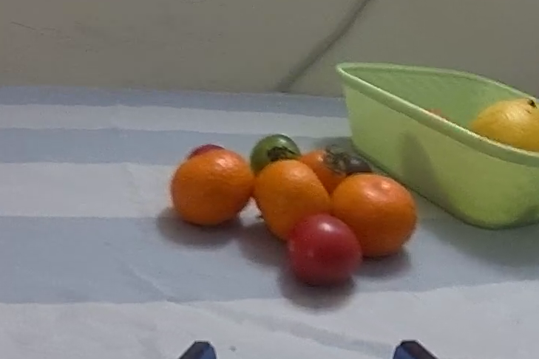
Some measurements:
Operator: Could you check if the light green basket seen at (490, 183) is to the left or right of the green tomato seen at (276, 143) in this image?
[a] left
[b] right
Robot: b
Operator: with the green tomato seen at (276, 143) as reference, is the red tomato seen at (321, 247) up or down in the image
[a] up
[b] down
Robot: b
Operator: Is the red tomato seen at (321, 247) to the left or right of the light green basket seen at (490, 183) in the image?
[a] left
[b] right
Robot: a
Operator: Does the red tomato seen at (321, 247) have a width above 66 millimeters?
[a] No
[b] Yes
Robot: a
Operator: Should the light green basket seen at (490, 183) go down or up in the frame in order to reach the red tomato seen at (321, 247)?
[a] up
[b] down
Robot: b
